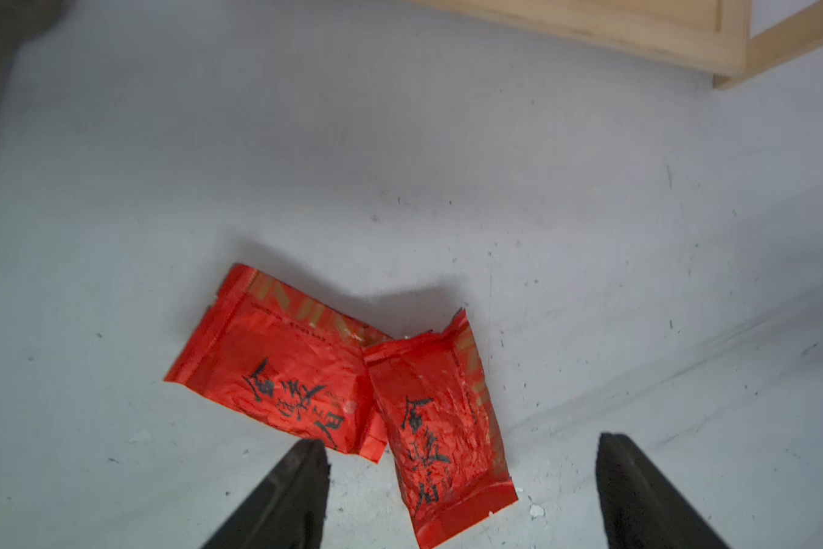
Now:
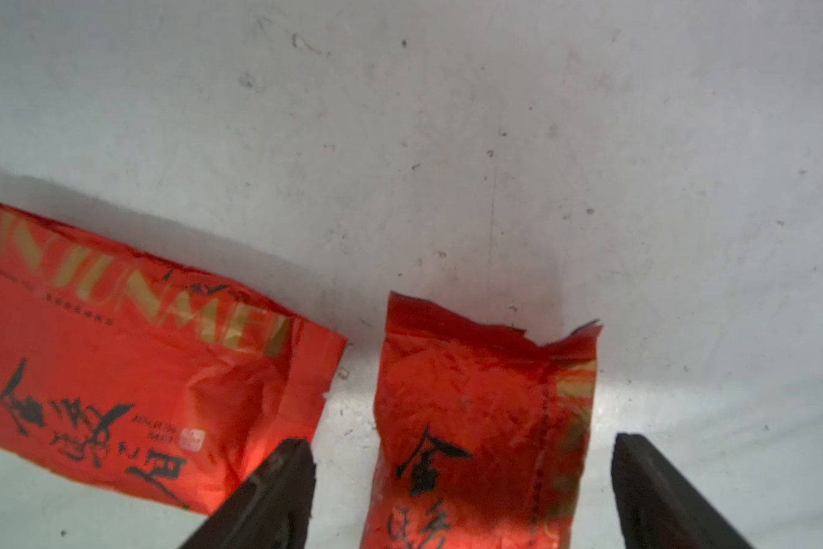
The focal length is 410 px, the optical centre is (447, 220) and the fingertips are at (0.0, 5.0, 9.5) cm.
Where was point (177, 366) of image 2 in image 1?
[353, 365]
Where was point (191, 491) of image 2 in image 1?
[340, 437]
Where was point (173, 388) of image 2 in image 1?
[348, 377]
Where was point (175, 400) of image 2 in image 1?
[348, 383]
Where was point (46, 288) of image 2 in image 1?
[290, 319]
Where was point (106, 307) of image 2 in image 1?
[323, 331]
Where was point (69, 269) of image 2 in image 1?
[305, 310]
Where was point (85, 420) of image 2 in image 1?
[298, 393]
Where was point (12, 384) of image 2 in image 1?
[257, 371]
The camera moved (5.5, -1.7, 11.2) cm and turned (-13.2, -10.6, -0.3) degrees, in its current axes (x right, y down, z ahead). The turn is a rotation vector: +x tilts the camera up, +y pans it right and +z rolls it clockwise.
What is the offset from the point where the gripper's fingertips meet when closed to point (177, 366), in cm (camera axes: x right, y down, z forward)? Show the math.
In image 1: (353, 365)
Lens distortion: small
With the camera's turn undone = (353, 365) rotated by (13.2, 10.6, 0.3) degrees = (433, 262)
Shift in x = 433 − 177 = 256 px
Pixels from centre = 433 − 447 = -14 px
Depth = (focal length × move right − pixels from centre × move ahead) / shift = (410 × 5.5 − (-14) × 11.2) / 256 = (2255 − (-156.8)) / 256 = 2411.8 / 256 = 9.4 cm
Right of the camera ≈ -6.3 cm
Down from the camera ≈ 3.2 cm
From the fingertips = (right, down, depth) − fingertips = (-6.3, 3.2, 9.4) − (0.0, 5.0, 9.5) = (-6.3, -1.8, -0.1) cm
Between the fingers? no
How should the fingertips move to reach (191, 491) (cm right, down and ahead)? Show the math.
In image 1: (340, 437)
Lens distortion: small
With the camera's turn undone = (340, 437) rotated by (13.2, 10.6, 0.3) degrees = (423, 323)
Shift in x = 423 − 191 = 232 px
Pixels from centre = 423 − 447 = -24 px
Depth = (focal length × move right − pixels from centre × move ahead) / shift = (410 × 5.5 − (-24) × 11.2) / 232 = (2255 − (-268.8)) / 232 = 2523.8 / 232 = 10.9 cm
Right of the camera ≈ -6.9 cm
Down from the camera ≈ 6.8 cm
From the fingertips = (right, down, depth) − fingertips = (-6.9, 6.8, 10.9) − (0.0, 5.0, 9.5) = (-6.9, 1.8, 1.4) cm
Between the fingers? no
